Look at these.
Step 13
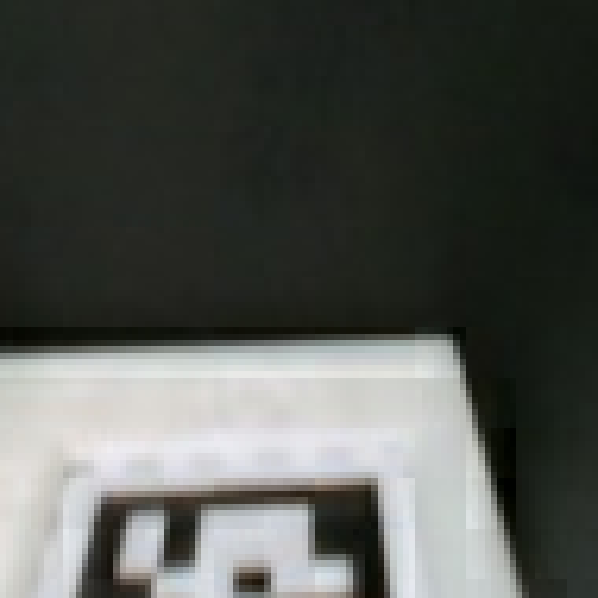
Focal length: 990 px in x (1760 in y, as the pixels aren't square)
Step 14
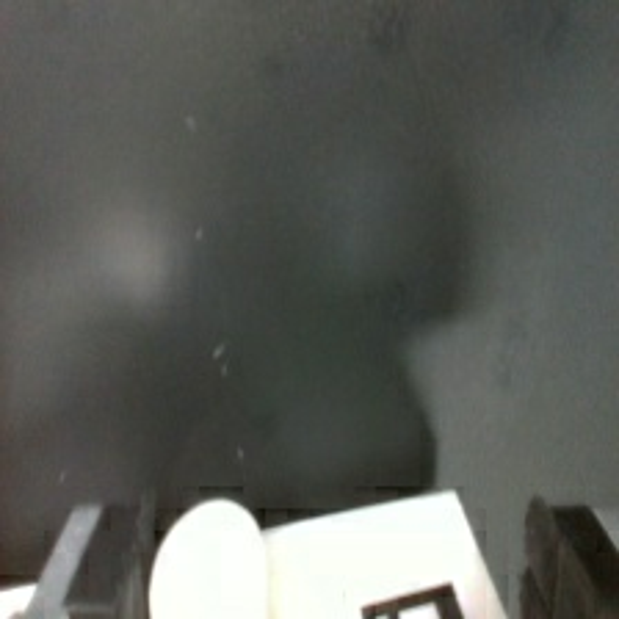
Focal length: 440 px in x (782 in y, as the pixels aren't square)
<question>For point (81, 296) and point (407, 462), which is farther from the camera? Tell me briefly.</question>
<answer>Point (407, 462), by depth.</answer>
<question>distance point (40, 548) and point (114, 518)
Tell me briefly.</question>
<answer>Somewhere around 39 mm.</answer>
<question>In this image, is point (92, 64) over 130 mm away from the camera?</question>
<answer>no</answer>
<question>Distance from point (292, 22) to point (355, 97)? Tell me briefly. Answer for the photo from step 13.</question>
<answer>Around 7 mm.</answer>
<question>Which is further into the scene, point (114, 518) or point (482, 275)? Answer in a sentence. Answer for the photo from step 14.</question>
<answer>Point (482, 275) is deeper.</answer>
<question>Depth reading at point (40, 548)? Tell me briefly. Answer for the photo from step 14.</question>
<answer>About 97 mm from the camera.</answer>
